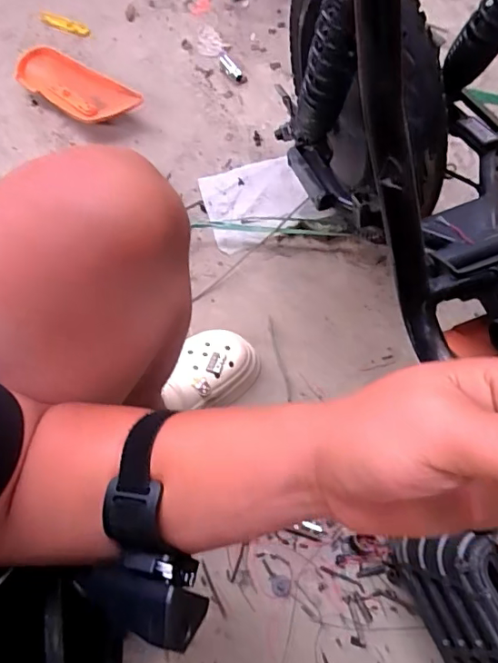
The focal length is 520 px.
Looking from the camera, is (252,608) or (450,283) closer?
(450,283)

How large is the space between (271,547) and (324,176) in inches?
19.40

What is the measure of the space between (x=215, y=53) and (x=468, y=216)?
0.744 metres

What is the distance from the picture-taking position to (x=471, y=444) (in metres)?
0.184

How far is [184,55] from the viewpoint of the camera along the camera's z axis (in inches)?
42.54

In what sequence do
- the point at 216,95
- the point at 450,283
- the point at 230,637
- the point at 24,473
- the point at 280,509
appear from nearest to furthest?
1. the point at 280,509
2. the point at 24,473
3. the point at 450,283
4. the point at 230,637
5. the point at 216,95

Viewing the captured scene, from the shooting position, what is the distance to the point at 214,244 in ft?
2.992

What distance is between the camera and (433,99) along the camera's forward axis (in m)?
0.554

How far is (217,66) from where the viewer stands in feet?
3.463

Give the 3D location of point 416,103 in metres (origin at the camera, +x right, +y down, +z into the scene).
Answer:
(0.180, -0.244, 0.553)

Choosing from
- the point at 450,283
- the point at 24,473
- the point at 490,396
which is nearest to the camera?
the point at 490,396

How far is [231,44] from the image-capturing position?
3.565 ft

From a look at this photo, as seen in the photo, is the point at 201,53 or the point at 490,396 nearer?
the point at 490,396

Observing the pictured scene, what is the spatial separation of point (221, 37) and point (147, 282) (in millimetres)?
942

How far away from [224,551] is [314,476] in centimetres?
52.8

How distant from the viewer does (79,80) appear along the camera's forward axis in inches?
40.82

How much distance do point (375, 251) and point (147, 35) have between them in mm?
712

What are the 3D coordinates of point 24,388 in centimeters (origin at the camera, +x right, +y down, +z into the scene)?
(-14.8, 3.7, 34.0)

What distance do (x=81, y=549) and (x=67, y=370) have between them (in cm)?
11.3

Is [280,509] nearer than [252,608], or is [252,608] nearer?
[280,509]

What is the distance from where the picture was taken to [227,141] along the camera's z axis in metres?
0.992

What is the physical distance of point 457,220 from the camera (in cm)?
56.4

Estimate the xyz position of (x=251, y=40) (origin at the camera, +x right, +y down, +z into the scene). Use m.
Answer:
(0.005, -0.609, 1.078)
